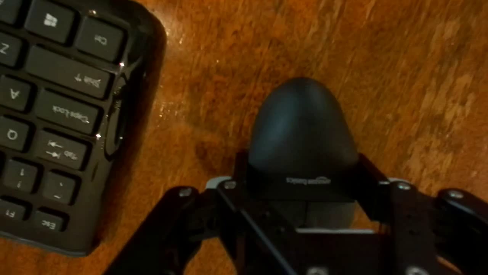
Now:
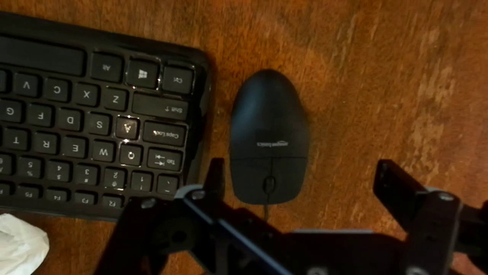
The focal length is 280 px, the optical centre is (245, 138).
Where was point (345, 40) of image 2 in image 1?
[330, 12]
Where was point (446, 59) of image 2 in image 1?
[465, 63]
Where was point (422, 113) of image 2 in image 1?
[425, 133]
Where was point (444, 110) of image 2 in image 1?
[455, 135]
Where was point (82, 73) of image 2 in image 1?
out of view
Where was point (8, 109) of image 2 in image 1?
out of view
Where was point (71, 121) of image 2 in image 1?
out of view
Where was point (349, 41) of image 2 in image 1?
[336, 15]
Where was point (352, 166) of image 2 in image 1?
hidden
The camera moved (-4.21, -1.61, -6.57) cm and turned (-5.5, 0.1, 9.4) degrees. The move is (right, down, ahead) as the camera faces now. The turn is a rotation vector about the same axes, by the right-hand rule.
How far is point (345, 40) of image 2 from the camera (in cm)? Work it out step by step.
Same point in image 1: (330, 12)
Lens distortion: small
Corrected for the turn = (330, 12) rotated by (5.5, -0.1, -9.4) degrees = (309, -35)
Parallax in y = -35 - 40 = -75 px
Pixels from centre = -35 - 138 = -173 px
Depth = (focal length * move down - pixels from centre * move ahead) / parallax = (280 * (-1.61) - (-173) * (-6.57)) / (-75) = (-450.8 - 1136.61) / (-75) = -1587.41 / (-75) = 21.2 cm
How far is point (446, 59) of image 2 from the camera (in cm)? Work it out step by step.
Same point in image 1: (465, 63)
Lens distortion: small
Corrected for the turn = (465, 63) rotated by (5.5, -0.1, -9.4) degrees = (454, -3)
Parallax in y = -3 - 59 = -62 px
Pixels from centre = -3 - 138 = -141 px
Depth = (focal length * move down - pixels from centre * move ahead) / parallax = (280 * (-1.61) - (-141) * (-6.57)) / (-62) = (-450.8 - 926.37) / (-62) = -1377.17 / (-62) = 22.2 cm
